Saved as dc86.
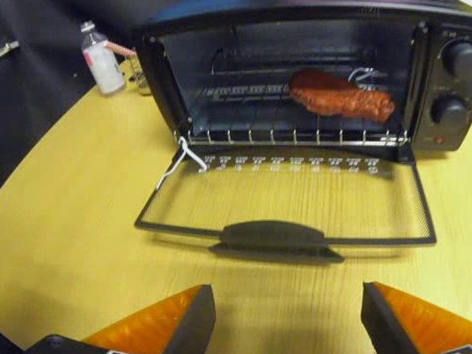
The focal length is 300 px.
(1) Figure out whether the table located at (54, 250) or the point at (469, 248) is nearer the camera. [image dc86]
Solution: The point at (469, 248) is nearer.
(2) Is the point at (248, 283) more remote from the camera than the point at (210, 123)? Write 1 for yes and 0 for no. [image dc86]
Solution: 0
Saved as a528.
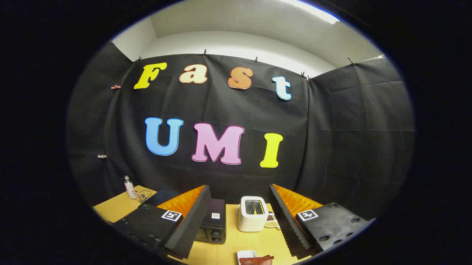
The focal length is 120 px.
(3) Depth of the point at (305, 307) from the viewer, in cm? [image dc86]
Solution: It's about 21.7 centimeters away.
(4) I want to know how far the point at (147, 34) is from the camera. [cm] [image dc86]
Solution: Approximately 24.7 centimeters.
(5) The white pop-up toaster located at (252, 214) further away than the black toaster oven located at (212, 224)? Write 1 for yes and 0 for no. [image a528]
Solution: 1
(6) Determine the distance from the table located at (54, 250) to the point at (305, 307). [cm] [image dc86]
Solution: Close to 30.3 centimeters.
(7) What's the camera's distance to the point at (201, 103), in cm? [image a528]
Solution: Maybe 80.2 centimeters.
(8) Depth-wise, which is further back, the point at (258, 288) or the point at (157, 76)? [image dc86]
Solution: The point at (157, 76) is the farther one.
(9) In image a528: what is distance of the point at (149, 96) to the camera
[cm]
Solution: 71.2 centimeters.
